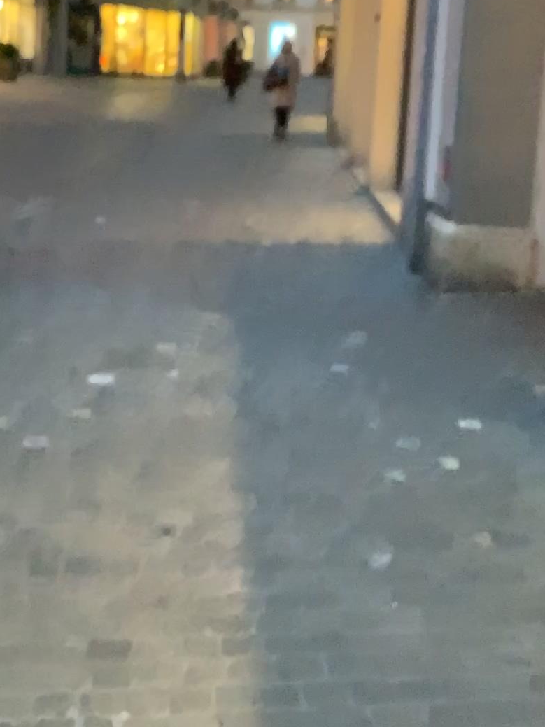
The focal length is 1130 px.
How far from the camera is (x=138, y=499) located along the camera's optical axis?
10.9 feet

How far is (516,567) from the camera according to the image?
116 inches

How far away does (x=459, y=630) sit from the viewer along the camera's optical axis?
2.64 metres

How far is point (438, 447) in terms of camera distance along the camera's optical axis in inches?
149

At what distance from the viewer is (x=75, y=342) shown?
4.84m

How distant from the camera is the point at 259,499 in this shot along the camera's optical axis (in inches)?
132

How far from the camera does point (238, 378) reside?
175 inches

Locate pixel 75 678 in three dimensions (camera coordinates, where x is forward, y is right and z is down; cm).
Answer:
(243, -40, 65)

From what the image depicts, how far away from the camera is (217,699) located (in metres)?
2.36

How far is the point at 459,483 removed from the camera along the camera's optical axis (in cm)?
350
